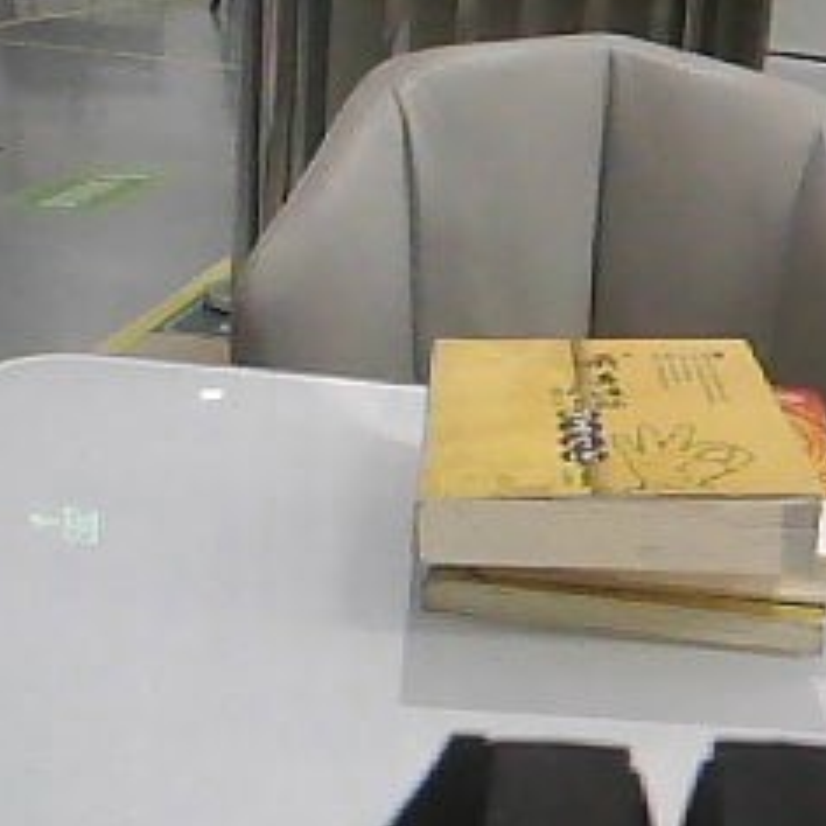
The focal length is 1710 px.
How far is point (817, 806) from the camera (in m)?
0.105
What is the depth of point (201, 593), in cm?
64.4
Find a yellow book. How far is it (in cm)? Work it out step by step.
Location: (635, 456)
Edge pixels: (425, 458), (806, 458)
Span in pixels = 806 − 425 = 381 px
True span ≈ 14.0 cm
Distance from the camera = focal length × true span / span in pixels = 1710 × 14.0 / 381 = 62.8 cm
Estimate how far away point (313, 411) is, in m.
0.855
